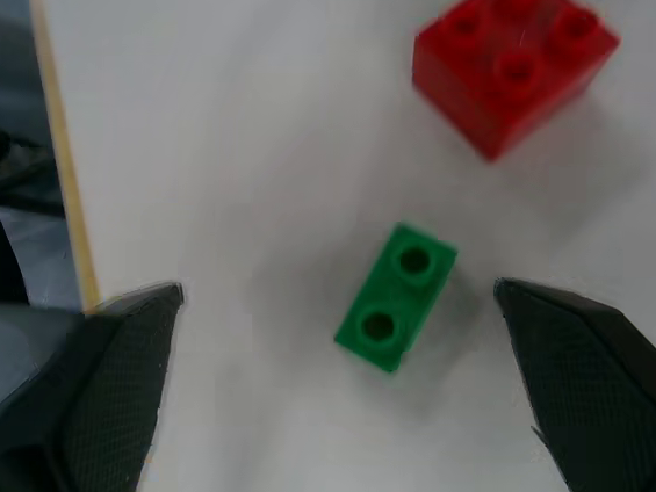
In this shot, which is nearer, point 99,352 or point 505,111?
point 99,352

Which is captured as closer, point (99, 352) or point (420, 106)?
point (99, 352)

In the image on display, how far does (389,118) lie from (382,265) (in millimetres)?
49

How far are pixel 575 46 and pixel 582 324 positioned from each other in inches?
2.60

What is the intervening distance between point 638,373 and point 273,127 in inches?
4.39

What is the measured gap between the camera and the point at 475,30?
0.361 feet

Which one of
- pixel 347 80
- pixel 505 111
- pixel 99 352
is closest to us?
pixel 99 352

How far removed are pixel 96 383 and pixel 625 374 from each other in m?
0.074

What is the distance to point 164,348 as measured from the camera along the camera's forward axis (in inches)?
3.56

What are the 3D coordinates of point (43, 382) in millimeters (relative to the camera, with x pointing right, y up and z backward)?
(-39, -19, -61)

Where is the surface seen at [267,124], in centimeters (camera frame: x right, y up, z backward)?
(-1.8, 3.7, -14.1)

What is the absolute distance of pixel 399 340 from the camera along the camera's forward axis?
4.10 inches

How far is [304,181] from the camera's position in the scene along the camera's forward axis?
13.4 centimetres

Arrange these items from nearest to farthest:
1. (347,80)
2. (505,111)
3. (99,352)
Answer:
(99,352) < (505,111) < (347,80)

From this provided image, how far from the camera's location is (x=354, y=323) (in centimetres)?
10.8

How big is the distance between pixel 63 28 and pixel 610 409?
0.195m

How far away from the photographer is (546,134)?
125 millimetres

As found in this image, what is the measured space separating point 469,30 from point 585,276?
0.218ft

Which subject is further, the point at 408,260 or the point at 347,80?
the point at 347,80

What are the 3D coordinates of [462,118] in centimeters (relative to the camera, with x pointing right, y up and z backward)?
(3.6, 3.4, -12.2)

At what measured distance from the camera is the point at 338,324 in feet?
0.395

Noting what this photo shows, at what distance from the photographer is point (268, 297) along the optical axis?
0.126 meters

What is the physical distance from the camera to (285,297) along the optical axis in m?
0.125
